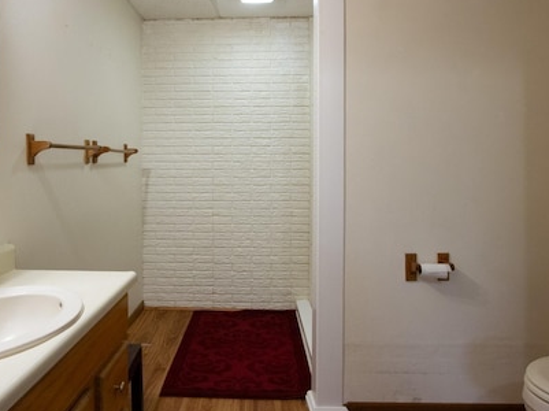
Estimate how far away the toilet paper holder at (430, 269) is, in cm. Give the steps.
Edges: (404, 267), (455, 267)
Actual size: about 23.6 cm
Apparent size = 455 - 404 = 51 px
Focal length: about 370 px
Depth = focal length * actual size / apparent size = 370 * 23.6 / 51 = 171.2 cm
